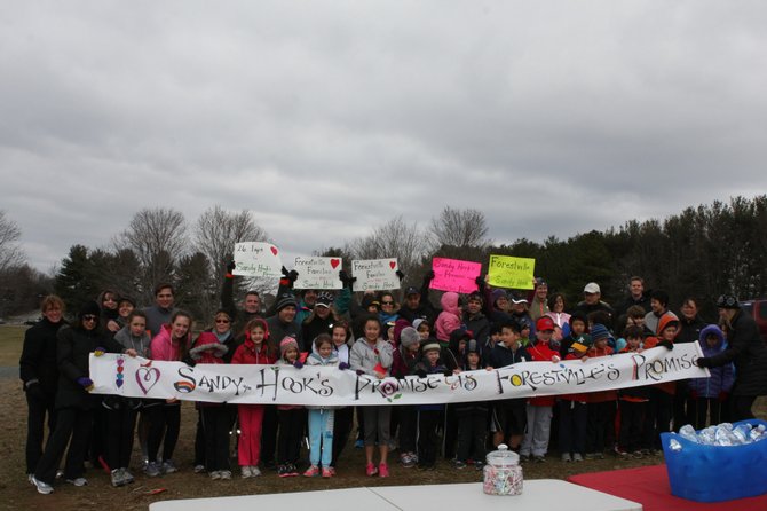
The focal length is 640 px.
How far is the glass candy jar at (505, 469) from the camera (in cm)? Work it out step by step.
Edges: (503, 443), (503, 496)
True size ≈ 37.3 cm
Size in the image = 496 - 443 = 53 px
Depth = focal length · true size / size in the image = 640 · 37.3 / 53 = 450.4 cm
